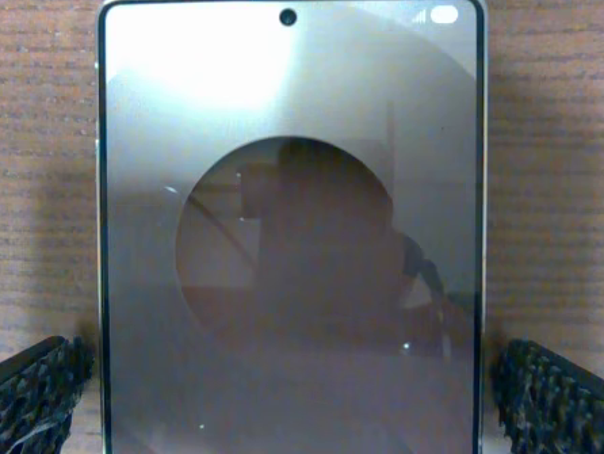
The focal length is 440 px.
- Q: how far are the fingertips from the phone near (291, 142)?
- approx. 4.8 cm
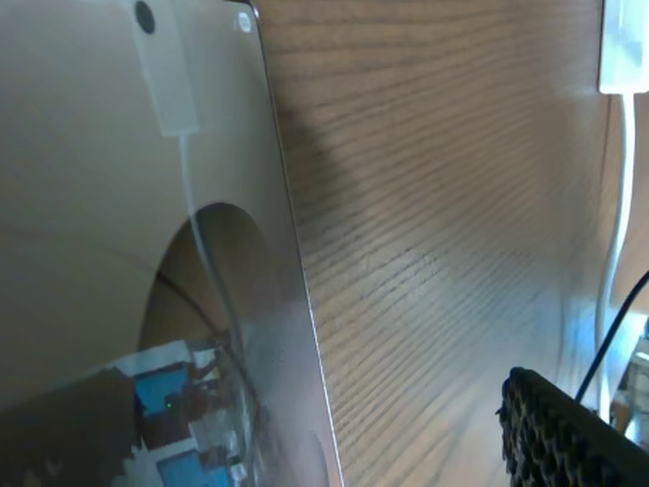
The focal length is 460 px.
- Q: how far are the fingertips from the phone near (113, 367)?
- approx. 4.6 cm
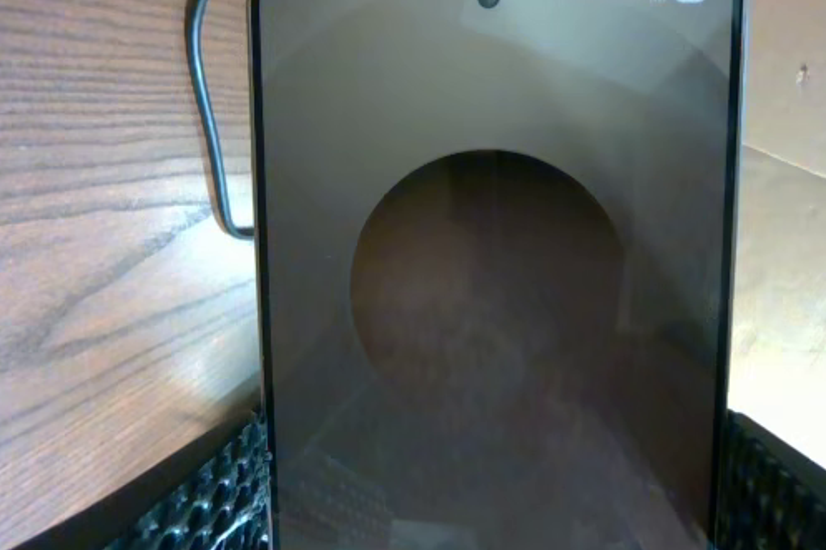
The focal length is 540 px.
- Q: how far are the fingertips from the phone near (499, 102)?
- approx. 5.8 cm
